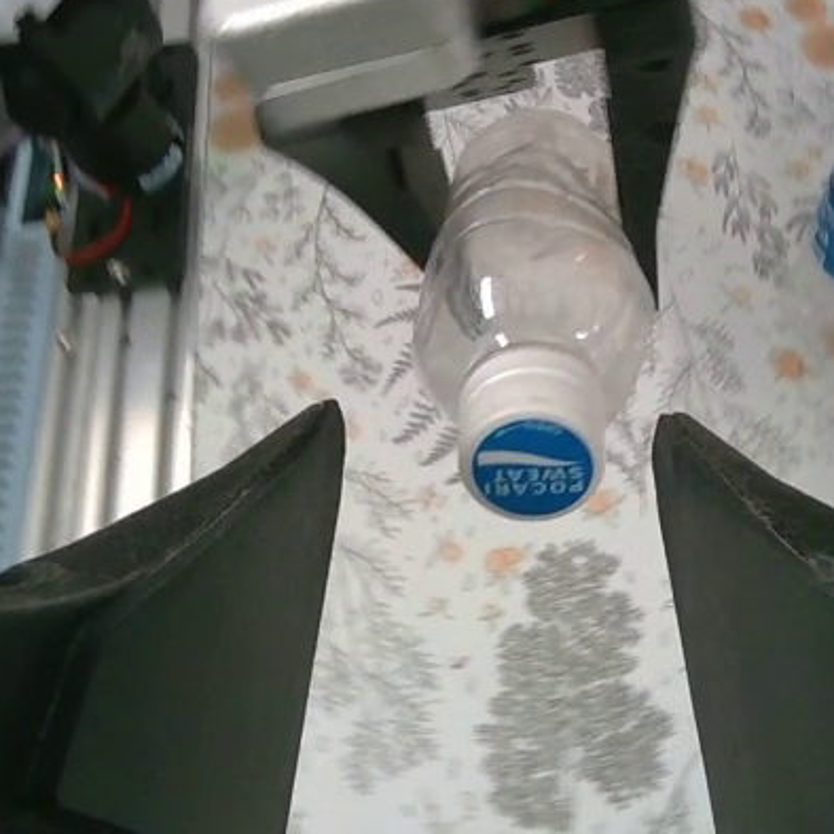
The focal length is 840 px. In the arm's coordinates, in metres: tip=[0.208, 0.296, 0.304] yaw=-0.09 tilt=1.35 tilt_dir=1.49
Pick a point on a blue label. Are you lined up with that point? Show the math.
Blue label: at (530, 468)
Spot straight below the gripper: (502, 454)
Offset right in the image ≈ 0.006 m
Offset up in the image ≈ -0.001 m
Image right, in the arm's axes = (cos(yaw), sin(yaw)) = (cos(-0.09), sin(-0.09)) = (0.996, -0.090)
Image up, in the arm's axes = (-sin(yaw), cos(yaw)) = (0.090, 0.996)
Move = offset right * image right + offset up * image up = 0.006 * (0.996, -0.090) + (-0.001) * (0.090, 0.996) = (0.006, -0.002) m
Target = tip + move = (0.208, 0.296) + (0.006, -0.002) = (0.214, 0.294) m
Distance to move = sqrt(0.006^2 + (-0.002)^2) = 0.006 m
Lined up (within 0.02 m)? 0.006 < 0.02, so yes
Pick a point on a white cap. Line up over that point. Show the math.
White cap: at (534, 409)
Spot straight below the gripper: (502, 454)
Offset right in the image ≈ 0.007 m
Offset up in the image ≈ 0.008 m
Image right, in the arm's axes = (cos(yaw), sin(yaw)) = (cos(-0.09), sin(-0.09)) = (0.996, -0.090)
Image up, in the arm's axes = (-sin(yaw), cos(yaw)) = (0.090, 0.996)
Move = offset right * image right + offset up * image up = 0.007 * (0.996, -0.090) + 0.008 * (0.090, 0.996) = (0.008, 0.007) m
Target = tip + move = (0.208, 0.296) + (0.008, 0.007) = (0.216, 0.303) m
Distance to move = sqrt(0.008^2 + 0.007^2) = 0.011 m
Lined up to begin with (within 0.02 m)? 0.011 < 0.02, so yes
